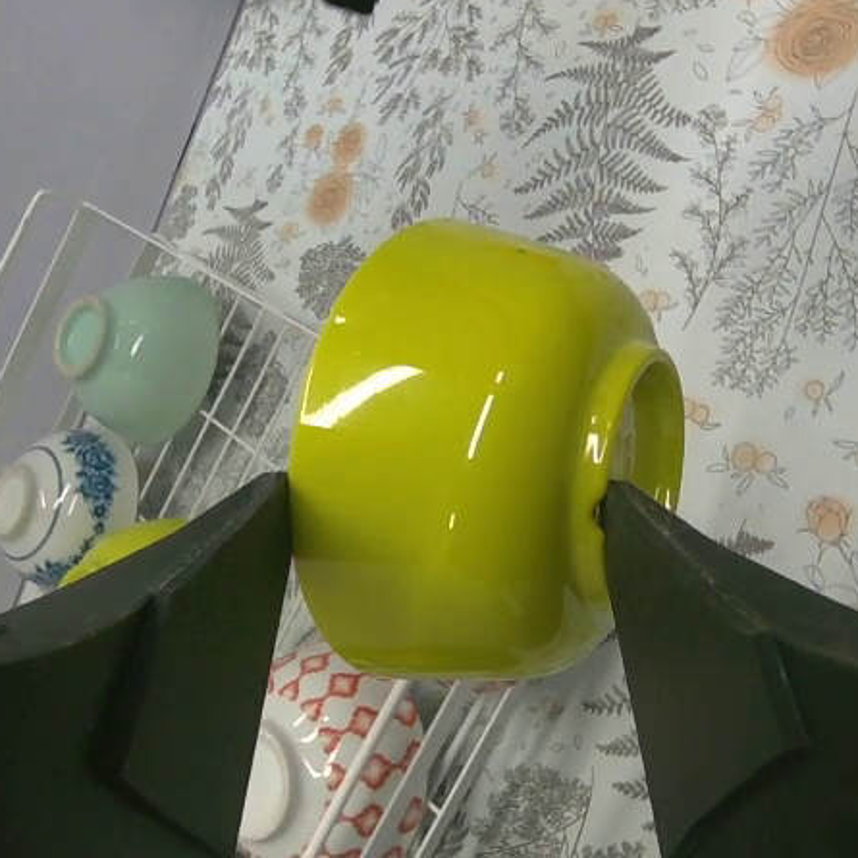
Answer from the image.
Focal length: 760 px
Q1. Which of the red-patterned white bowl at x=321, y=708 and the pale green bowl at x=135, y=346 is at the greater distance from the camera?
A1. pale green bowl

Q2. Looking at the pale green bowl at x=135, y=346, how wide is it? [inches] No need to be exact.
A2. 4

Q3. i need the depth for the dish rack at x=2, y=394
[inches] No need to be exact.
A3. 20

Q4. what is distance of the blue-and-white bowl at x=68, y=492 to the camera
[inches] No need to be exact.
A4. 19

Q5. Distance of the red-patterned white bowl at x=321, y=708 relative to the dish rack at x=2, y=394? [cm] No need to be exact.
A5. 34

